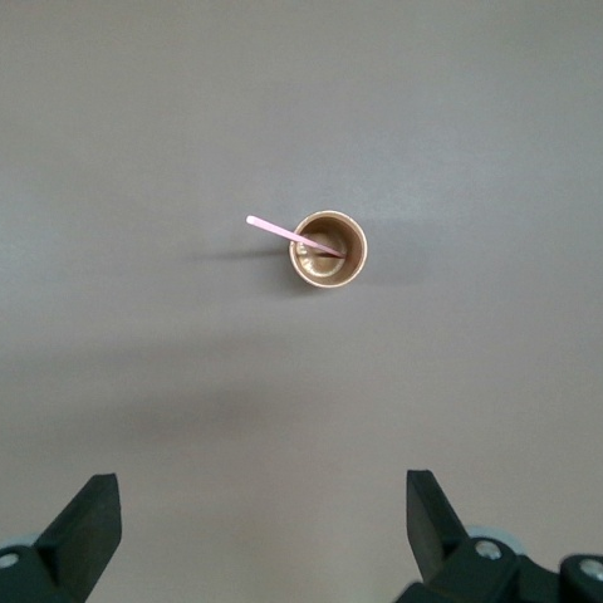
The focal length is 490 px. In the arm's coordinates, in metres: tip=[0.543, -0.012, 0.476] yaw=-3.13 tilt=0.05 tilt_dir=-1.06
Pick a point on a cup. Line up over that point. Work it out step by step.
Cup: pixel (331, 229)
Going straight down, the gripper lands at: (292, 321)
Error right in the image ≈ 0.048 m
Error up in the image ≈ 0.116 m
Image right, in the arm's axes = (cos(yaw), sin(yaw)) = (cos(-3.13), sin(-3.13)) = (-1.000, -0.012)
Image up, in the arm's axes = (-sin(yaw), cos(yaw)) = (0.012, -1.000)
Move = error right × image right + error up × image up = 0.048 × (-1.000, -0.012) + 0.116 × (0.012, -1.000) = (-0.047, -0.117) m
New position = tip + move = (0.543, -0.012) + (-0.047, -0.117) = (0.496, -0.129) m
Distance to move = √((-0.047)² + (-0.117)²) = 0.126 m
Lined up to begin with (within 0.02 m)? 0.126 ≥ 0.02, so no
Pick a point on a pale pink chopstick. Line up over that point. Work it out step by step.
Pale pink chopstick: pixel (305, 241)
Going straight down, the gripper lands at: (292, 321)
Error right in the image ≈ 0.017 m
Error up in the image ≈ 0.100 m
Image right, in the arm's axes = (cos(yaw), sin(yaw)) = (cos(-3.13), sin(-3.13)) = (-1.000, -0.012)
Image up, in the arm's axes = (-sin(yaw), cos(yaw)) = (0.012, -1.000)
Move = error right × image right + error up × image up = 0.017 × (-1.000, -0.012) + 0.100 × (0.012, -1.000) = (-0.016, -0.100) m
New position = tip + move = (0.543, -0.012) + (-0.016, -0.100) = (0.527, -0.112) m
Distance to move = √((-0.016)² + (-0.100)²) = 0.101 m
Lined up to begin with (within 0.02 m)? 0.101 ≥ 0.02, so no
